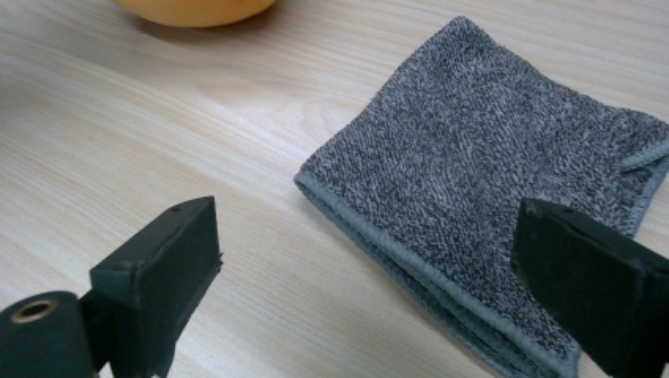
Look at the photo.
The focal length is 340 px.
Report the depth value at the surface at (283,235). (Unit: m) 0.179 m
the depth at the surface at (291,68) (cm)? 23.2 cm
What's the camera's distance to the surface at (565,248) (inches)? 3.0 in
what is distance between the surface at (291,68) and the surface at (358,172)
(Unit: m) 0.105 m
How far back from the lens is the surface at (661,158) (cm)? 16.1 cm
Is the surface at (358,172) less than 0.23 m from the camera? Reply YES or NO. YES
